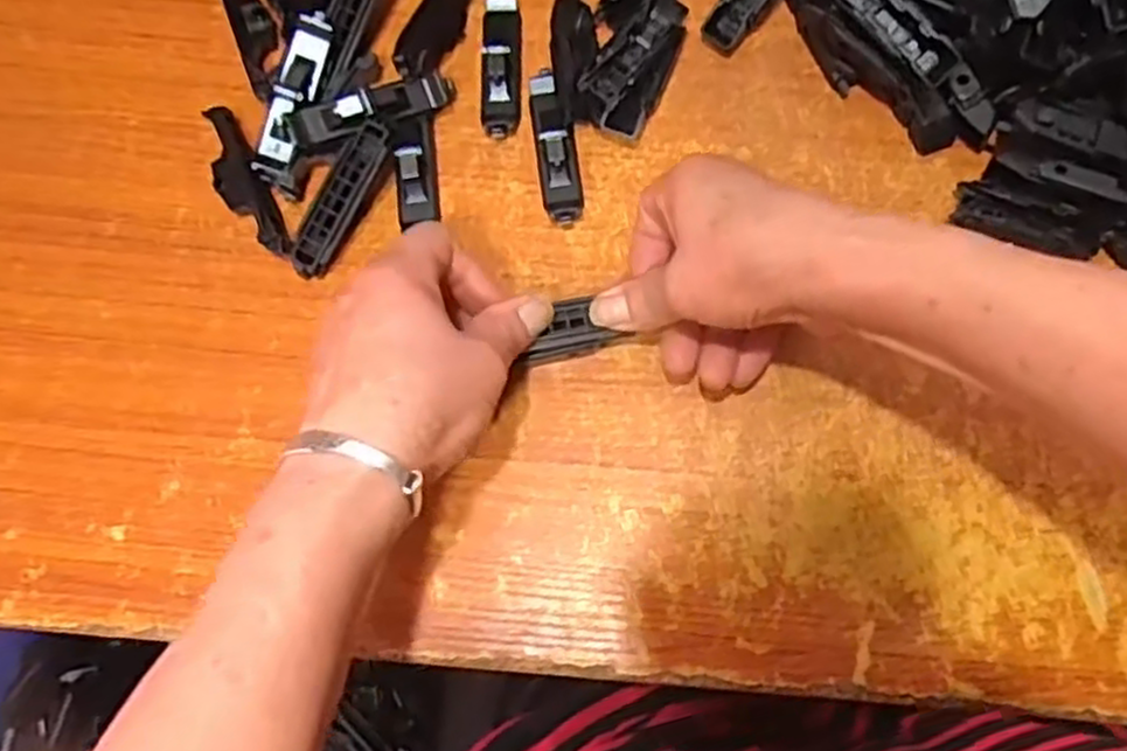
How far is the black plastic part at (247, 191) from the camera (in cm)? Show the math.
Edges: (211, 106), (282, 257)
Physical span ≈ 7.9 cm
Span in the image = √((282 - 211)² + (257 - 106)²) = 167 px
Focal length ≈ 850 px
Distance from the camera = focal length · physical span / span in the image = 850 · 7.9 / 167 = 40.2 cm
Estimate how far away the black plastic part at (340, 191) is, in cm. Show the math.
Edges: (382, 126), (300, 275)
Physical span ≈ 7.9 cm
Span in the image = √((382 - 300)² + (275 - 126)²) = 170 px
Distance from the camera = focal length · physical span / span in the image = 850 · 7.9 / 170 = 39.5 cm
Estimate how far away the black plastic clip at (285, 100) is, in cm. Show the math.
Edges: (315, 11), (277, 187)
Physical span ≈ 8.5 cm
Span in the image = √((315 - 277)² + (187 - 11)²) = 180 px
Distance from the camera = focal length · physical span / span in the image = 850 · 8.5 / 180 = 40.1 cm
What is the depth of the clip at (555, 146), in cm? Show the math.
Edges: (543, 70), (567, 224)
Physical span ≈ 7.5 cm
Span in the image = √((567 - 543)² + (224 - 70)²) = 156 px
Distance from the camera = focal length · physical span / span in the image = 850 · 7.5 / 156 = 40.9 cm
